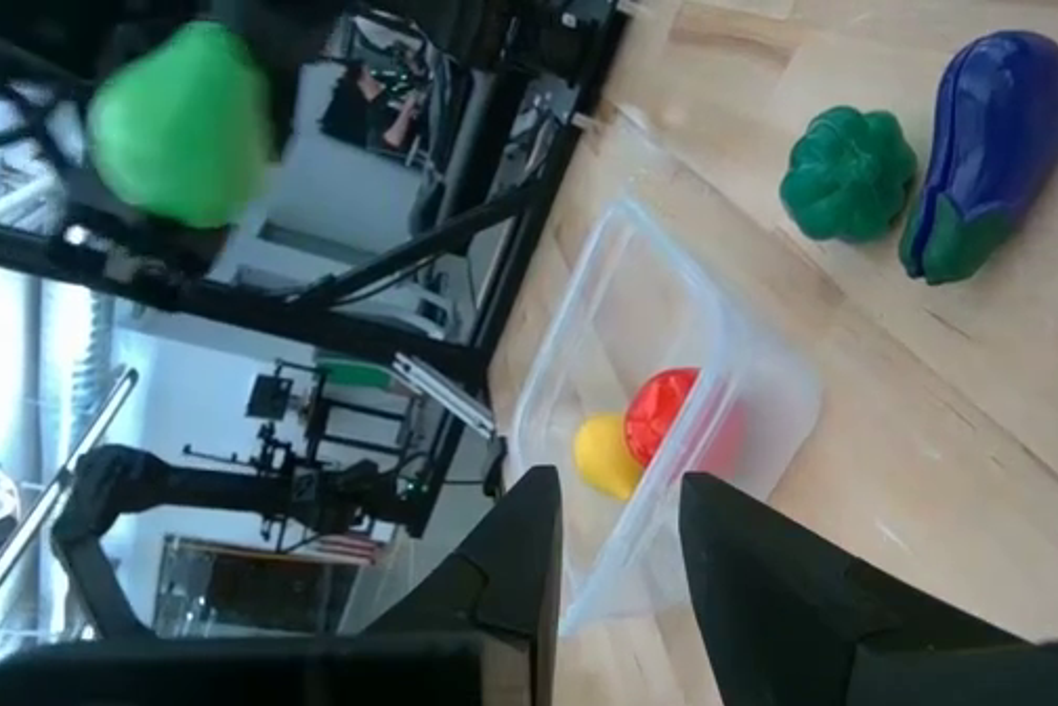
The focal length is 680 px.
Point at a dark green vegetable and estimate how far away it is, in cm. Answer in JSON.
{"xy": [849, 173], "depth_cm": 24.2}
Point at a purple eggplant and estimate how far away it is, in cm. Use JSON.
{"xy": [989, 137], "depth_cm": 19.7}
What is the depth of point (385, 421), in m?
4.904
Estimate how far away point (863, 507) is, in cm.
24.5
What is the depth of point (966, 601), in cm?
20.1
